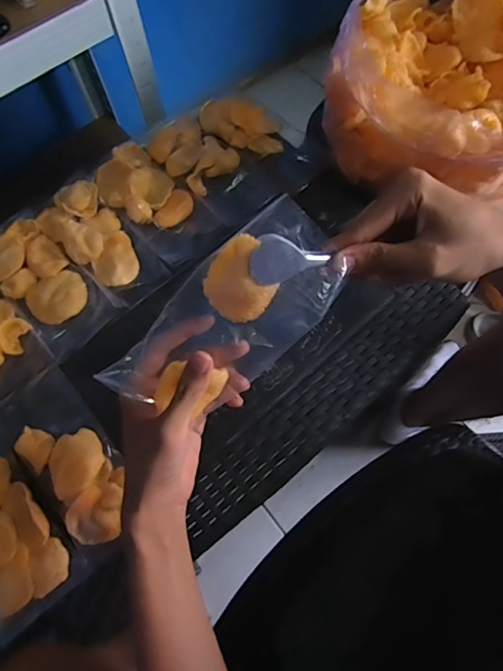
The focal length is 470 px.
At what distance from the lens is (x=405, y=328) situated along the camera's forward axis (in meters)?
0.52

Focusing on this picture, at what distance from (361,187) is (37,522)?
50.0cm

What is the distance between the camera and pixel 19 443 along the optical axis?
476 millimetres

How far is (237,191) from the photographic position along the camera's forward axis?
1.883ft

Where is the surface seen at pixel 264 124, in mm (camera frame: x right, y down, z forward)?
(16, -270, 602)

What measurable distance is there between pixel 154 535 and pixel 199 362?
13.1cm

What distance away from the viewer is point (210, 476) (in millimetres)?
473

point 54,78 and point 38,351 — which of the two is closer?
point 38,351

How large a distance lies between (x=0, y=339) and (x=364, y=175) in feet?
1.47

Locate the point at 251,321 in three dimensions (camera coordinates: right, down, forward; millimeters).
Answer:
(0, -10, 342)

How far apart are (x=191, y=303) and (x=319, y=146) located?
0.35 metres

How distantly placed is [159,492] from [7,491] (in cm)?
21.4

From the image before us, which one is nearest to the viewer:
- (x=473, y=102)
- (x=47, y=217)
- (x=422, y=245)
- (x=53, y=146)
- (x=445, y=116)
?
(x=422, y=245)

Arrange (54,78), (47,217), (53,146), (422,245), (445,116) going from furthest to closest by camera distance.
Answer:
1. (53,146)
2. (54,78)
3. (47,217)
4. (445,116)
5. (422,245)

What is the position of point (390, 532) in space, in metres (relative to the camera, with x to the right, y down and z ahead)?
(0.151, 0.215, 0.513)

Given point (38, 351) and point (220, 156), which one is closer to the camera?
point (38, 351)

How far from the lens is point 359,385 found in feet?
1.63

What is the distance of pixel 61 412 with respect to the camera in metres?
0.50

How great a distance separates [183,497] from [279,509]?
549 mm

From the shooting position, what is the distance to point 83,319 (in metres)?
0.54

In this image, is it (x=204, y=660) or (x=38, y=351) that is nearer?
(x=204, y=660)

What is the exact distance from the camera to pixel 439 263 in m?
0.31

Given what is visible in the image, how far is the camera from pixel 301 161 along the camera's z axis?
0.60 m
